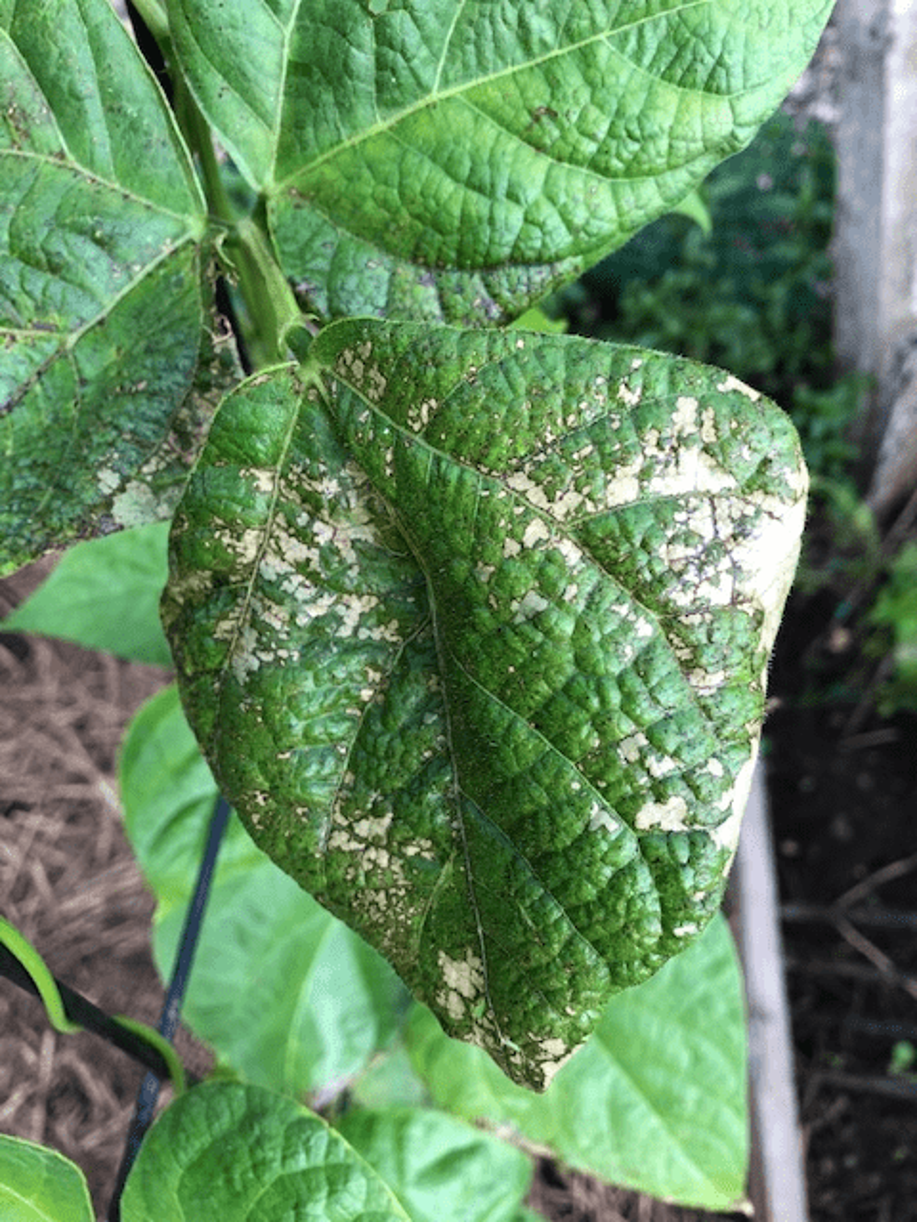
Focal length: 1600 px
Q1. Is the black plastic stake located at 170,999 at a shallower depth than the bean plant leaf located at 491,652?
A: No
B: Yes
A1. A

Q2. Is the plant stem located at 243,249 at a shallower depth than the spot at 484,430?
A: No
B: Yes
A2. A

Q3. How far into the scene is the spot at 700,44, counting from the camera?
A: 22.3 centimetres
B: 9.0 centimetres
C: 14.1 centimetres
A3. A

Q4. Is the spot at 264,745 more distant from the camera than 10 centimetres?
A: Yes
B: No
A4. A

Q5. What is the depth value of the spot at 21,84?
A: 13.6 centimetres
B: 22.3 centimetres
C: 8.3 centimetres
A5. B

